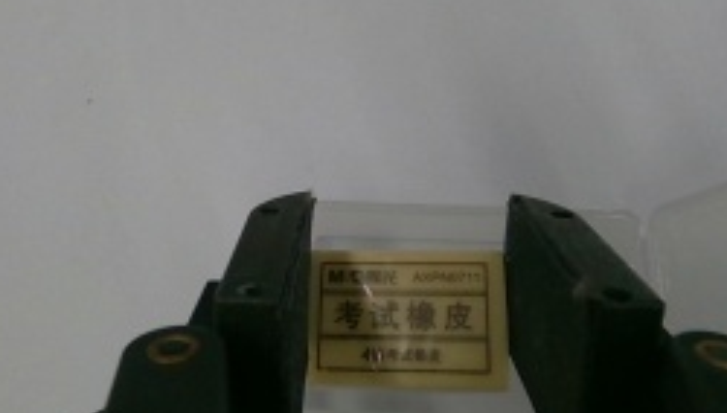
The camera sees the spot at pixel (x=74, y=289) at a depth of 14.8 cm.
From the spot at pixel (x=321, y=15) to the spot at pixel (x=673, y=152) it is 9.7 cm.
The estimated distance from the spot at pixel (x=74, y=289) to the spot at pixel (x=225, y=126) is 5.4 cm.
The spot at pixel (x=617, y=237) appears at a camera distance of 14.8 cm.
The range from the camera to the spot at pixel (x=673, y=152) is 15.6 cm.
